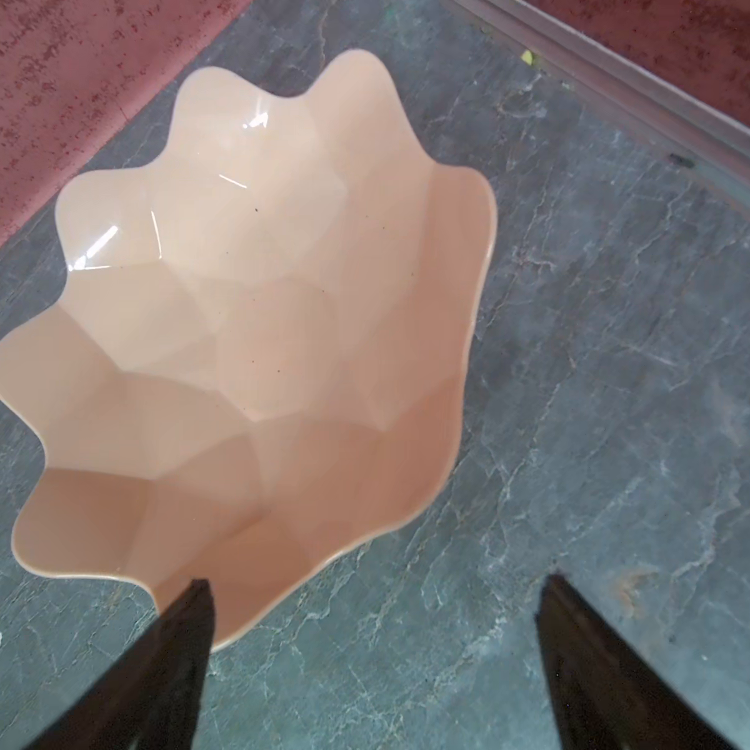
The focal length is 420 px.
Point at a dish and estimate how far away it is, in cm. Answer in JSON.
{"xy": [265, 325], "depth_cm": 25.5}
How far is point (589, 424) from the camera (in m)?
0.186
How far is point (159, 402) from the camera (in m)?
0.246
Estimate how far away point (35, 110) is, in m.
0.340
